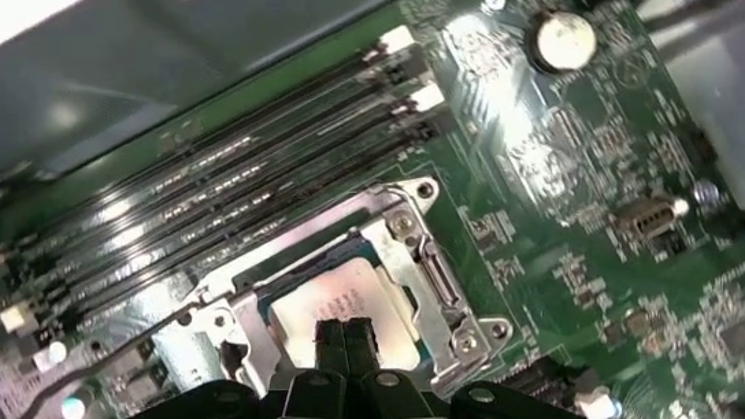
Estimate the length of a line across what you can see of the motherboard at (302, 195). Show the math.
Actual span ≈ 24.7 cm
Opposite edges: (26, 195), (729, 195)
Span in the image = 729 − 26 = 703 px
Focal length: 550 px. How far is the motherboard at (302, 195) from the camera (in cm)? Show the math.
Distance from the camera = focal length × actual span ÷ span in the image = 550 × 24.7 ÷ 703 = 19.3 cm
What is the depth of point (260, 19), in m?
0.129
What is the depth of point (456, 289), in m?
0.184
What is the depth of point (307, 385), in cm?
10.3
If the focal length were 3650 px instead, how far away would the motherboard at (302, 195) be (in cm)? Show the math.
Distance from the camera = focal length × actual span ÷ span in the image = 3650 × 24.7 ÷ 703 = 128.2 cm
